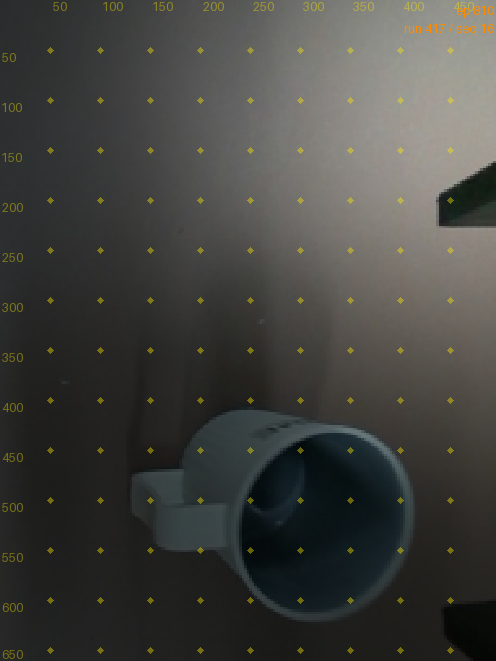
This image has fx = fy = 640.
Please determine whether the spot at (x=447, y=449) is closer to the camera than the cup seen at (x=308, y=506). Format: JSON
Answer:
{"estimate": false}
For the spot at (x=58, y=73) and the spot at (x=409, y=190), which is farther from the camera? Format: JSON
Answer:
{"estimate": "spot at (x=409, y=190)"}
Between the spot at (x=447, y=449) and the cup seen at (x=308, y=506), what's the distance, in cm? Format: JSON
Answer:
{"estimate_cm": 11}
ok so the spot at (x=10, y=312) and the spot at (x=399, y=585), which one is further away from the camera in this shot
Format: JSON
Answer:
{"estimate": "spot at (x=399, y=585)"}
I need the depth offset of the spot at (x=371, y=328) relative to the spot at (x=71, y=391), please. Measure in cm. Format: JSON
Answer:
{"estimate_cm": 6}
